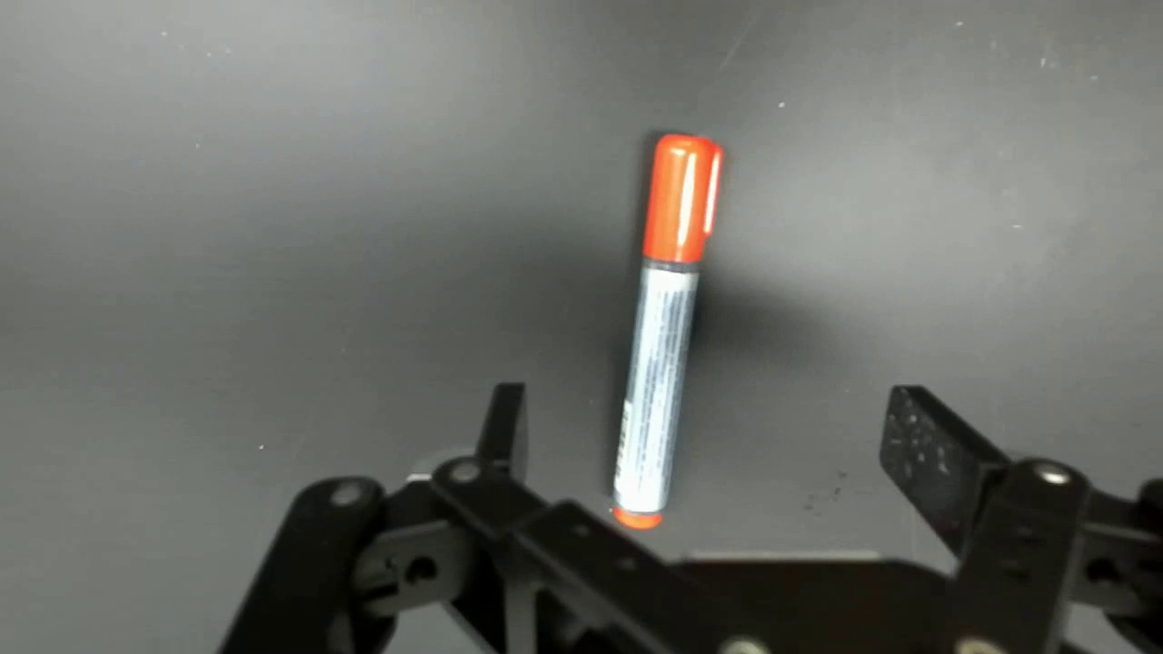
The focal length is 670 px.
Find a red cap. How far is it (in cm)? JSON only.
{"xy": [688, 155], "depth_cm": 19.2}
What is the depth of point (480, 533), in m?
0.101
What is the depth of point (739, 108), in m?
0.204
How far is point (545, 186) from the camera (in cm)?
21.4
